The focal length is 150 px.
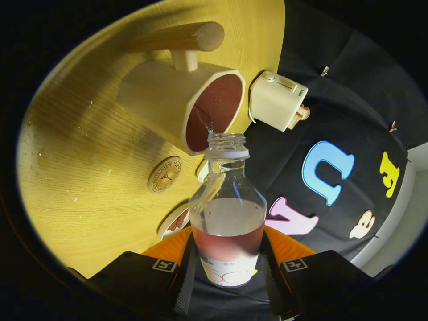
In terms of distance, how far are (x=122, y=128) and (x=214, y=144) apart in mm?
130

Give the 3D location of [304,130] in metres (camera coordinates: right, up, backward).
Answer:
(0.443, 0.179, -0.612)

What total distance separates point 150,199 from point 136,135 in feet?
0.535

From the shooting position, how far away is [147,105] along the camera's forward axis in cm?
8.5

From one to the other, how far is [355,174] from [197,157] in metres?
0.822

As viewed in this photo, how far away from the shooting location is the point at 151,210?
0.289 meters

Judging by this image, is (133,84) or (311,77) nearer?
(133,84)

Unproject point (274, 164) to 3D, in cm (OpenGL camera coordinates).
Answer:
(26.8, -1.8, -61.7)

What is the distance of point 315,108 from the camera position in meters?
0.616

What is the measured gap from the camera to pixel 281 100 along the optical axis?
34.4cm

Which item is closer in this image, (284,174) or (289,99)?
(289,99)

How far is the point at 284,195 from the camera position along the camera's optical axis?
0.584 m

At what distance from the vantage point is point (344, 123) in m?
0.566

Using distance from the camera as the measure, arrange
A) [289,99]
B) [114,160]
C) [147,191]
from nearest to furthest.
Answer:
[114,160] → [147,191] → [289,99]

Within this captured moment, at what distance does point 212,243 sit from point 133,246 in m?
0.329

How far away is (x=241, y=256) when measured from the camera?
8.7 cm

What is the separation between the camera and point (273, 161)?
0.620 meters

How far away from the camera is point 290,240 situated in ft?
0.291

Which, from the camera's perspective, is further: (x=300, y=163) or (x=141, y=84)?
(x=300, y=163)

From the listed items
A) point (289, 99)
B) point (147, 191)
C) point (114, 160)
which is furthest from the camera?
point (289, 99)

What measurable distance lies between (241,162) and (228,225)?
0.047 m

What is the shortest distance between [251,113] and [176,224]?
1.709 ft

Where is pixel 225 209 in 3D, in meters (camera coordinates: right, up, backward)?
(0.007, -0.035, -0.086)
